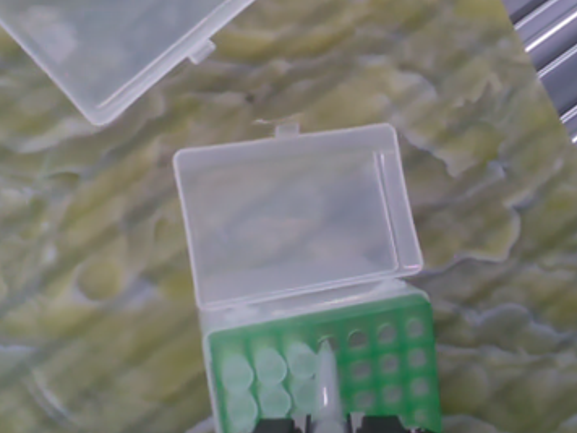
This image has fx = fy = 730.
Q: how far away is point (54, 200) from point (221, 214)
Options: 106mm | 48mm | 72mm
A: 106mm
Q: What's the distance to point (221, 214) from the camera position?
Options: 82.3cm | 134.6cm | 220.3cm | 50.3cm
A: 50.3cm
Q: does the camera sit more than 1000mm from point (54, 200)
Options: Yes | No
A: No
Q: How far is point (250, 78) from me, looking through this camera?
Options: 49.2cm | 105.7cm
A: 49.2cm
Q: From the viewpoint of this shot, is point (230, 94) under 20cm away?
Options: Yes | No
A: No
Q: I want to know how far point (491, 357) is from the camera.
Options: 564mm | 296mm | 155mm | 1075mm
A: 564mm
